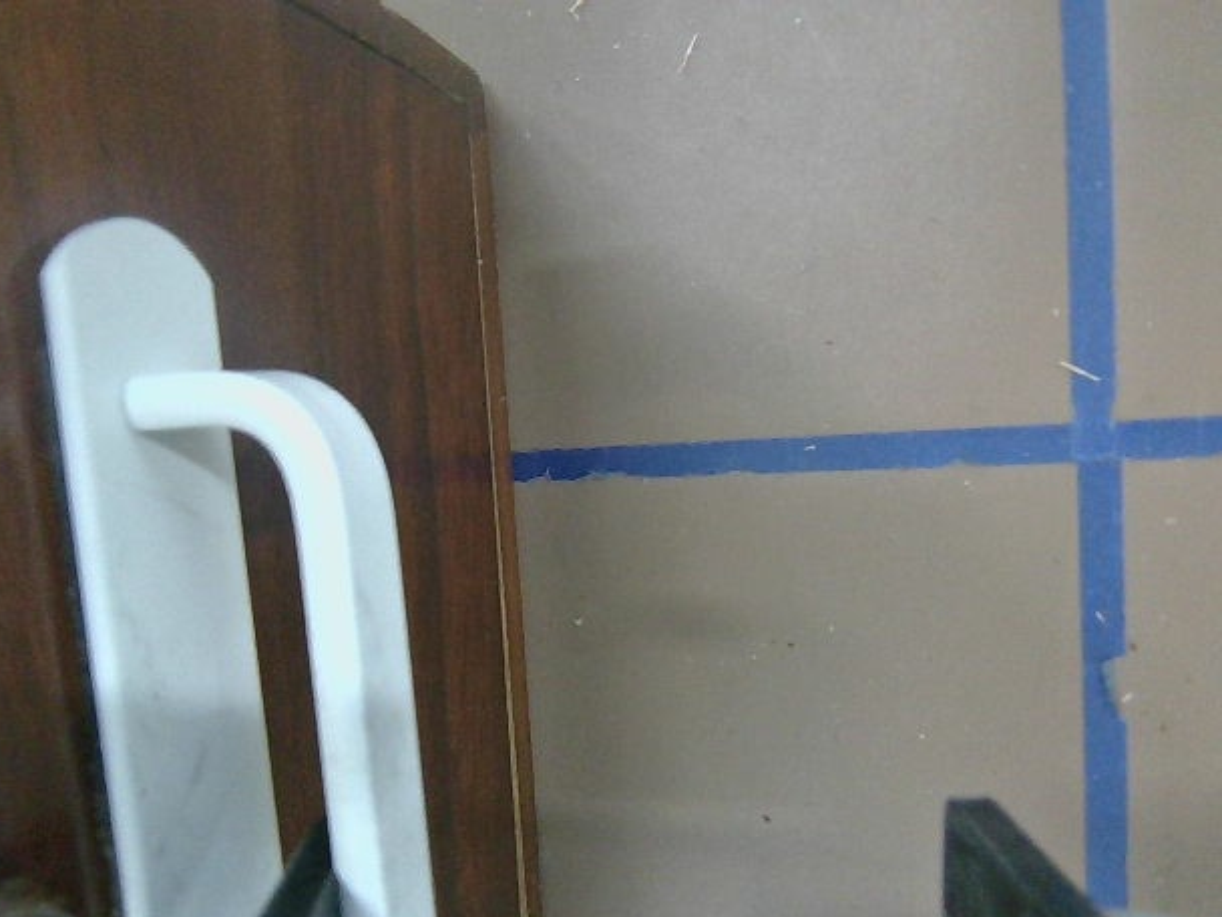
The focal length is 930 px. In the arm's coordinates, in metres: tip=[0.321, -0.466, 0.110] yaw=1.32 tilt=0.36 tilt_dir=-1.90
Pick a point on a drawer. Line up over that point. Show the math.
Drawer: at (338, 200)
Going straight down, the gripper lands at: (766, 660)
Gap right in the image: about -0.077 m
Gap up in the image: about 0.119 m
Image right, in the arm's axes = (cos(yaw), sin(yaw)) = (cos(1.32), sin(1.32)) = (0.248, 0.969)
Image up, in the arm's axes = (-sin(yaw), cos(yaw)) = (-0.969, 0.248)
Move = gap right * image right + gap up * image up = -0.077 * (0.248, 0.969) + 0.119 * (-0.969, 0.248) = (-0.134, -0.045) m
New position = tip + move = (0.321, -0.466) + (-0.134, -0.045) = (0.187, -0.511) m
Distance to move = sqrt((-0.134)^2 + (-0.045)^2) = 0.141 m
Lined up before moving (within 0.02 m)? 0.141 >= 0.02, so no
